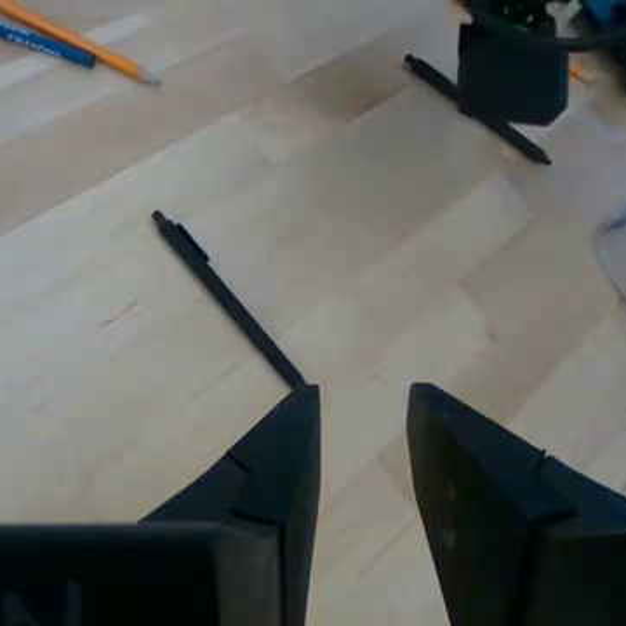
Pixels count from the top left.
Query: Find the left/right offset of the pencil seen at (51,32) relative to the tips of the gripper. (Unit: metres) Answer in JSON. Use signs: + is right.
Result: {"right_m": -0.175}
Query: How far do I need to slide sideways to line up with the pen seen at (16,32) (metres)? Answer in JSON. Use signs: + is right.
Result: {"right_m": -0.194}
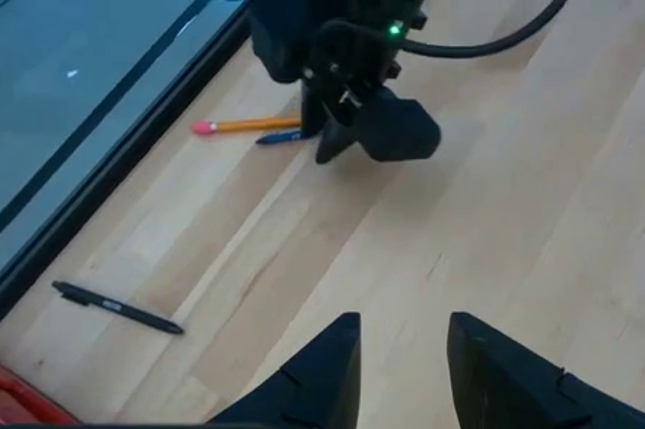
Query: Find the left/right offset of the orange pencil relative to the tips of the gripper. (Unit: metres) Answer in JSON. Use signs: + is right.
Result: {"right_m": -0.170}
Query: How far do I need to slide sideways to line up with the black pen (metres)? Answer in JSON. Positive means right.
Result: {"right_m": -0.270}
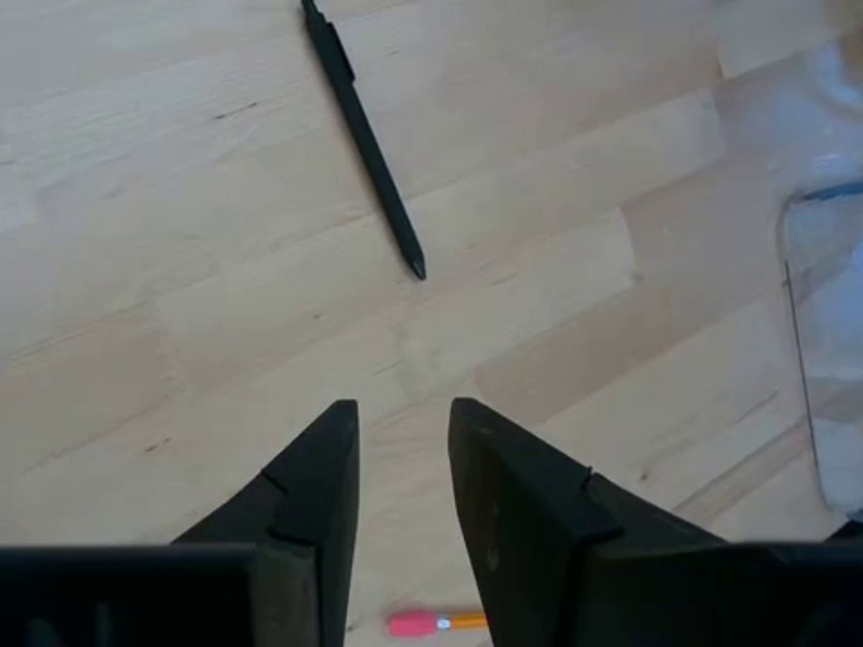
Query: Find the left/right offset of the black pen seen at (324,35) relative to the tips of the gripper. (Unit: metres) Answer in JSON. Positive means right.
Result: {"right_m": -0.022}
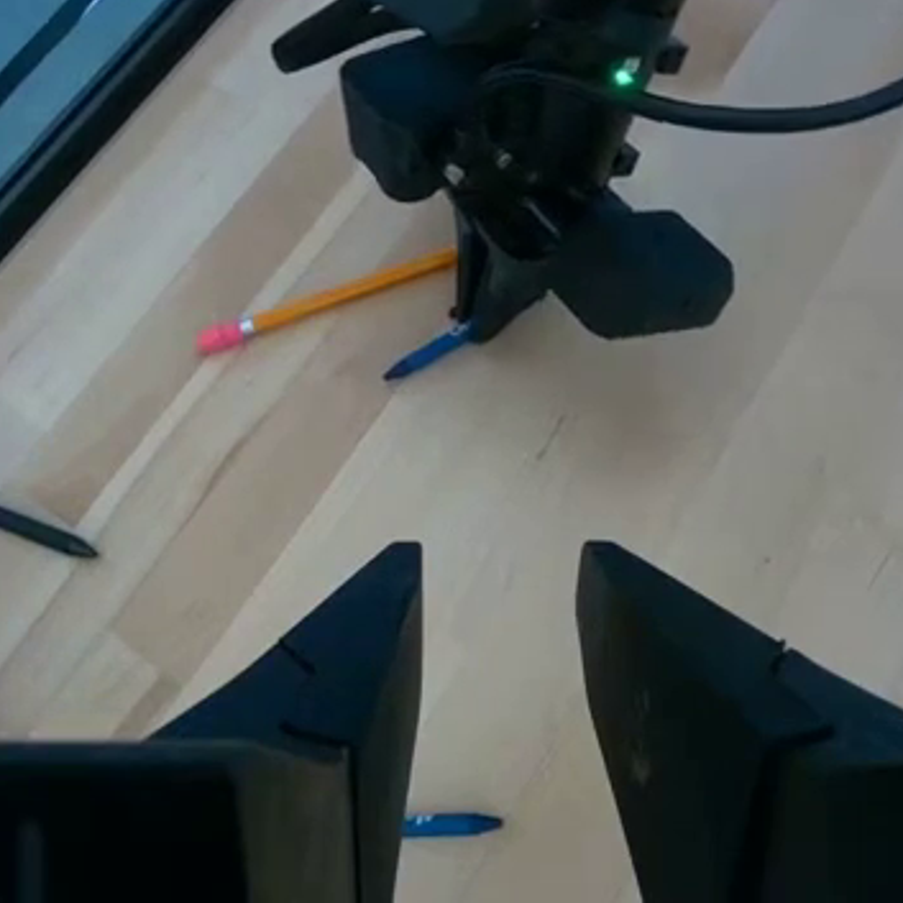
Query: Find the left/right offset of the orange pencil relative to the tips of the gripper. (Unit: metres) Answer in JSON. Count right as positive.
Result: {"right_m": -0.111}
